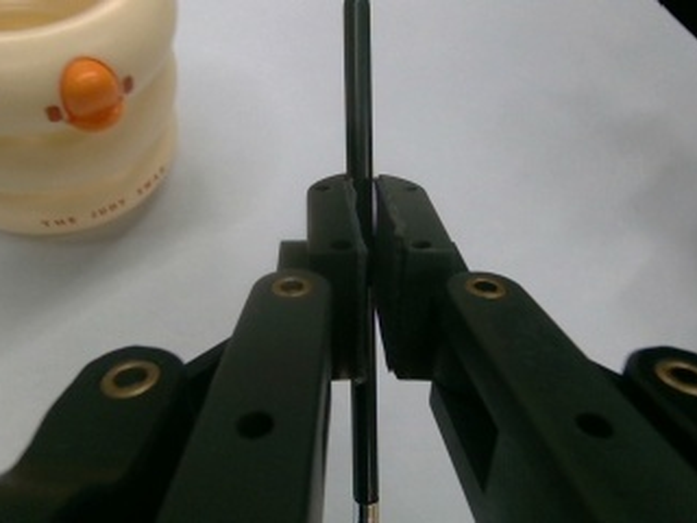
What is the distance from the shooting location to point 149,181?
197mm

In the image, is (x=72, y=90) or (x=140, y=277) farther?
(x=140, y=277)

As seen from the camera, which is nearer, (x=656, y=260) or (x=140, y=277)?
(x=140, y=277)

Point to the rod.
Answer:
[358,99]

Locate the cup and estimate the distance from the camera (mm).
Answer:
(38, 120), 129 mm

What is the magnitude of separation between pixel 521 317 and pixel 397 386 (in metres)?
0.153

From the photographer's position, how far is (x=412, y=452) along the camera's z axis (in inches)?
8.19

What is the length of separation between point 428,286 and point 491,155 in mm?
233

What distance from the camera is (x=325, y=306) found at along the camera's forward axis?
75 millimetres

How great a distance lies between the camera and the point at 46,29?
0.121m

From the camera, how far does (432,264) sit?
0.281ft

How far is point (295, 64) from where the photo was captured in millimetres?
276

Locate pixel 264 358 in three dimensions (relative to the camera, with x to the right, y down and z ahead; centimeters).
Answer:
(-1.1, 1.3, 6.3)

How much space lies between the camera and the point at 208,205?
0.735ft

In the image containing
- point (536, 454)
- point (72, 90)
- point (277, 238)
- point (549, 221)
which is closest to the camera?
point (536, 454)

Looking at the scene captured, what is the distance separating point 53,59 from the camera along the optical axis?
0.401ft

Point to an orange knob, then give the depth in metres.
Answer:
(90, 92), 0.129 metres

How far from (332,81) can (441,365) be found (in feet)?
0.755

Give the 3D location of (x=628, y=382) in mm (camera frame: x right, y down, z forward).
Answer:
(38, 17, 65)
